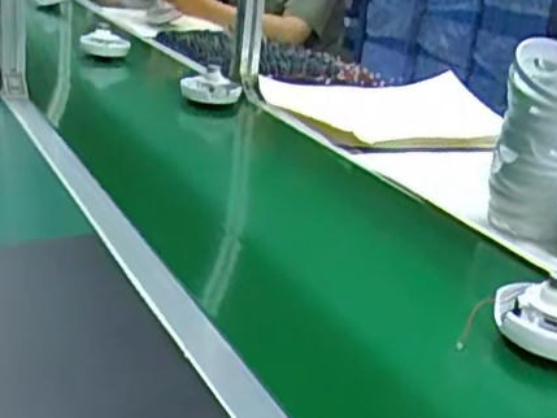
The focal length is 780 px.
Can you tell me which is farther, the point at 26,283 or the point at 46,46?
the point at 46,46

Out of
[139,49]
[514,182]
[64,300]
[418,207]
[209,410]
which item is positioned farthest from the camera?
[139,49]

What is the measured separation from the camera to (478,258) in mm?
1021

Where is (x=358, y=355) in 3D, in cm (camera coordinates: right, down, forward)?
(15.6, 28.3, 151.7)

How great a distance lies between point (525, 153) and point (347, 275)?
0.639 metres

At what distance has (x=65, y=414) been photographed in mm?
549

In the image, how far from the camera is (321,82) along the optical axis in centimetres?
178.2

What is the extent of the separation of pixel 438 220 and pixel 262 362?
19.96 inches

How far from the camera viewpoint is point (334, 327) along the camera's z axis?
1.542 metres

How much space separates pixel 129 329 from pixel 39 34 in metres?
1.972

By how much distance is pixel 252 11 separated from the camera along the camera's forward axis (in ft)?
4.621

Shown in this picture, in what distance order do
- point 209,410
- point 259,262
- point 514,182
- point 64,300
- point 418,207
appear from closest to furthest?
1. point 209,410
2. point 64,300
3. point 514,182
4. point 418,207
5. point 259,262

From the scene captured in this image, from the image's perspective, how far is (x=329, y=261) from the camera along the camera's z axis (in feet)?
5.100

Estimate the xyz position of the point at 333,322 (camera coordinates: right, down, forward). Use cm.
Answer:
(10.7, 22.4, 154.4)

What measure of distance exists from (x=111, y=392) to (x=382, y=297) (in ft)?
3.090

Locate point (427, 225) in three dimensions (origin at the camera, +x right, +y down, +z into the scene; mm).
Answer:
(248, 27, 1302)

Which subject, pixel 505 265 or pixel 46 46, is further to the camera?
pixel 46 46

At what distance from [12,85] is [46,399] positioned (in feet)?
3.105

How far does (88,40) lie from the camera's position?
1768mm

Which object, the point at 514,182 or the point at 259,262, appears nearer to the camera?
the point at 514,182

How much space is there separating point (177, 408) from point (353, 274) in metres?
0.954

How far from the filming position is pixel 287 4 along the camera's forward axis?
2.329 metres

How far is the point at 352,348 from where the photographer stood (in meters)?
1.532
